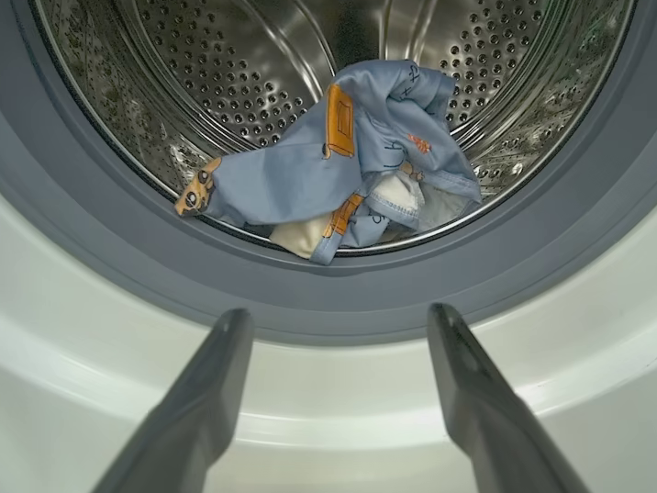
camera-to-spot at (125, 243) distance ... 8.4 in.
the clothes located at (354, 167) depth from viewpoint ... 10.3 in.
farthest of the spot at (66, 476) and the spot at (117, 167) ... The spot at (66, 476).
depth to the spot at (493, 4) ... 17.6 in.
